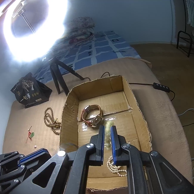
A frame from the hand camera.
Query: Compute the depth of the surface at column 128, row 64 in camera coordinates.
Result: 15.2 inches
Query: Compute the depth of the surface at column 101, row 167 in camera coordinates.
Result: 6.4 inches
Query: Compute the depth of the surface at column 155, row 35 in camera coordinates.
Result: 44.0 inches
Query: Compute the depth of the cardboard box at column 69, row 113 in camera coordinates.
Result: 9.8 inches
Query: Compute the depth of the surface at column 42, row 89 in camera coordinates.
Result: 14.5 inches
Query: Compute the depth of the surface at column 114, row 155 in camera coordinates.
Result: 2.6 inches
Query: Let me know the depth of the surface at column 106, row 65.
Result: 16.6 inches
